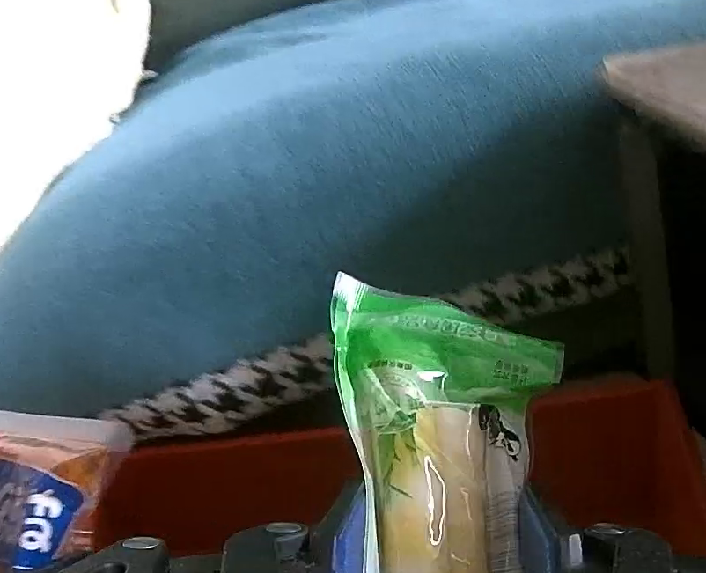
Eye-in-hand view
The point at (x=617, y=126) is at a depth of two hundred seventy millimetres.
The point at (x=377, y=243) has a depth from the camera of two hundred seventy-nine millimetres.
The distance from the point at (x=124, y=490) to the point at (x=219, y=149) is one hundred sixty-nine millimetres.
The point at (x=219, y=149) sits two hundred ninety-six millimetres from the camera.
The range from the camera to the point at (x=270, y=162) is two hundred eighty-four millimetres.
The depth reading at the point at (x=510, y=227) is two hundred eighty-three millimetres.
